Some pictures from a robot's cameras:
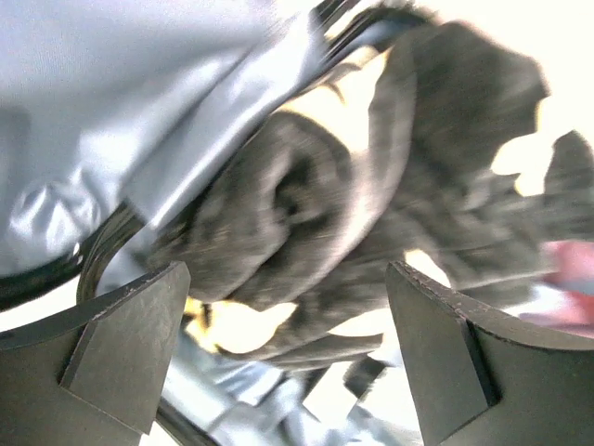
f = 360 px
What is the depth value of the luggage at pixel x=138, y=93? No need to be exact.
25 cm.
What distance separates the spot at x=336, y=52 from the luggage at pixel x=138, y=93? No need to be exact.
16 cm.
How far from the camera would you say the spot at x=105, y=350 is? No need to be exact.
9 cm.
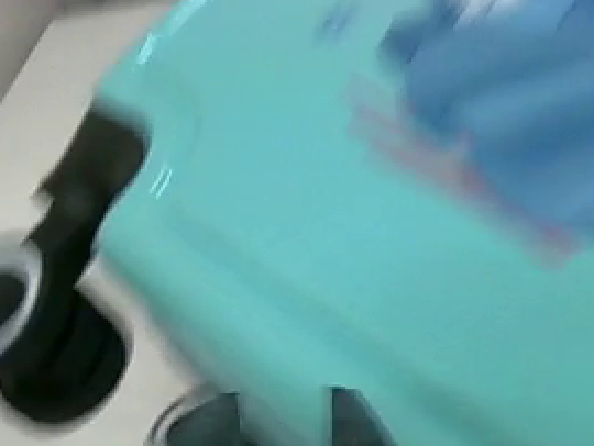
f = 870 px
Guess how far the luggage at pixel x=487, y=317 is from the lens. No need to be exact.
21 cm.
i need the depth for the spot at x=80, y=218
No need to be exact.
31 cm.
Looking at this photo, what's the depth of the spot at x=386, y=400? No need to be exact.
21 cm.
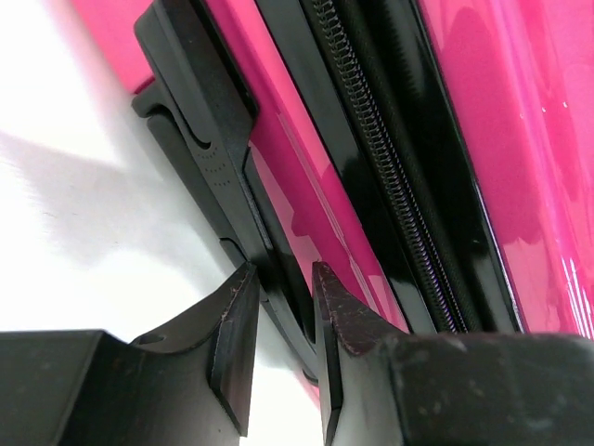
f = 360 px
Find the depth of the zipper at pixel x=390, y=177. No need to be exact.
13 cm.
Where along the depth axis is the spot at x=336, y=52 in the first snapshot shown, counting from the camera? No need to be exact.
31 cm.
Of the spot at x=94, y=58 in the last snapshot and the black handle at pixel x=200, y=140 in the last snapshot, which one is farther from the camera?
The spot at x=94, y=58 in the last snapshot.
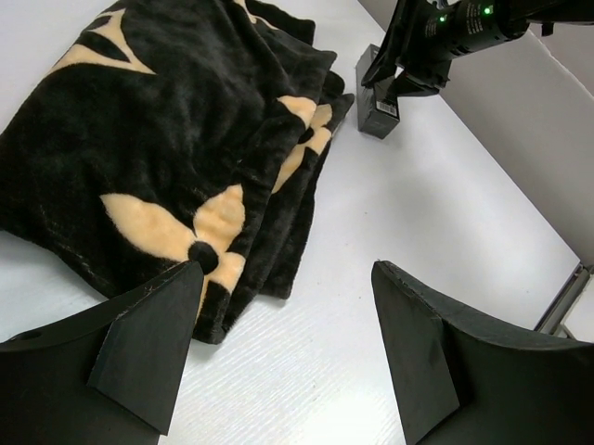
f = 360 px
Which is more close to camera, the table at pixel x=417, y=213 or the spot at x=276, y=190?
The spot at x=276, y=190.
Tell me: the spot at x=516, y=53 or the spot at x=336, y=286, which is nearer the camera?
The spot at x=336, y=286.
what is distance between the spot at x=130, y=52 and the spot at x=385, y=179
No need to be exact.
32 cm.
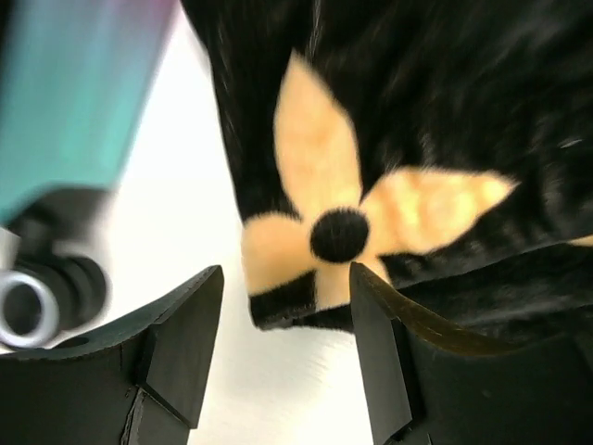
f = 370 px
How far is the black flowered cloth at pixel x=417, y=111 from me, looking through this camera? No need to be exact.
16 cm.
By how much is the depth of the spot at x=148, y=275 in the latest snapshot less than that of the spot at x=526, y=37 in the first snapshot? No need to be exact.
17 cm.
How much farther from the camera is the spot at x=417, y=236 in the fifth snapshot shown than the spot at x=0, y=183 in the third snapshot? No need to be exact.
5 cm.
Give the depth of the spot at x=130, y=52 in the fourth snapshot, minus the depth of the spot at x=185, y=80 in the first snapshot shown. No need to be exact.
9 cm.
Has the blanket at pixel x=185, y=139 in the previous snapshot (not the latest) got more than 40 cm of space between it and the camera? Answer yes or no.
No.
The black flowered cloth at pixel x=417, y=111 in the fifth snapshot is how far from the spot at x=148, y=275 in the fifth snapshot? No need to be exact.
19 cm.
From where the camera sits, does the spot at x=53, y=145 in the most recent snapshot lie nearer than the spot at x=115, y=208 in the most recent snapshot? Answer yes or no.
Yes.
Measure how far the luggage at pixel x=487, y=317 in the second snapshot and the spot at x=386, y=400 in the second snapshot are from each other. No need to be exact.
3 cm.
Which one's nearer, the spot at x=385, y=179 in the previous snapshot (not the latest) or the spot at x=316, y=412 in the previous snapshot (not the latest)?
The spot at x=316, y=412 in the previous snapshot (not the latest).
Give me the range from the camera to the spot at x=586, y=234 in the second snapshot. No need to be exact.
21 cm.
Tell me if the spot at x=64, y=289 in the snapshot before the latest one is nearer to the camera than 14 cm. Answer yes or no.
No.
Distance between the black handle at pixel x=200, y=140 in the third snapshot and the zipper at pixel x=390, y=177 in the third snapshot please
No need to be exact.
7 cm.
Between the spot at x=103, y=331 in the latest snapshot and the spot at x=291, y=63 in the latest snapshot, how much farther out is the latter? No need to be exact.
9 cm.
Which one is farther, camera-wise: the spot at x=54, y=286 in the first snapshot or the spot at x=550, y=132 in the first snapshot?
The spot at x=550, y=132 in the first snapshot.
